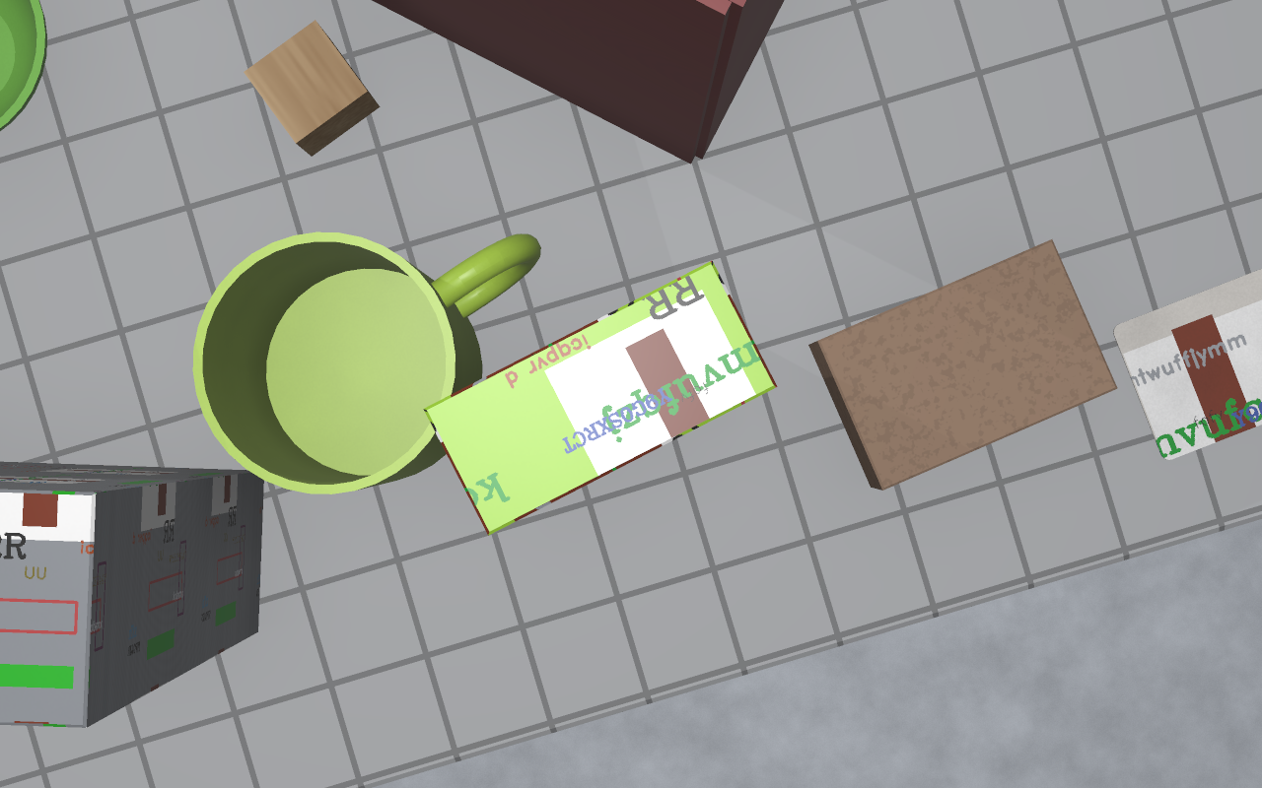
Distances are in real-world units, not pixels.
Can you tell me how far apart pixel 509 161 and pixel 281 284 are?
0.10 metres

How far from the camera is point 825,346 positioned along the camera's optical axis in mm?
630

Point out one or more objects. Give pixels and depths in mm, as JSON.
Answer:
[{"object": "box", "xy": [962, 366], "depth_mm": 630}, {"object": "block", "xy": [312, 89], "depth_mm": 634}]

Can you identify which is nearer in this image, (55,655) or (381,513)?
(55,655)

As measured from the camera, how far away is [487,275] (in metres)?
0.58

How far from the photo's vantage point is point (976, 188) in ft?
2.18

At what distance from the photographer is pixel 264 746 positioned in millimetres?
662

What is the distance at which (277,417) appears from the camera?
0.66 metres

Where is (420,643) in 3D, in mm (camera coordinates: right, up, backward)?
(-78, -93, -662)

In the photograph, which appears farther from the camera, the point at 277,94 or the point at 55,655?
the point at 277,94

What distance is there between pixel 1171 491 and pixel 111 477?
37.9cm

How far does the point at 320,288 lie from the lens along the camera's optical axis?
0.66 m

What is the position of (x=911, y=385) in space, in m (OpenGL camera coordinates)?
(0.099, 0.003, -0.629)

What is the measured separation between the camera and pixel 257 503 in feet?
2.14

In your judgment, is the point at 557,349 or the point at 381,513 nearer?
the point at 557,349

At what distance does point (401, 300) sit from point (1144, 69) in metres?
0.29

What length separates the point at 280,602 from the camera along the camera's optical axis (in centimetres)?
66.2
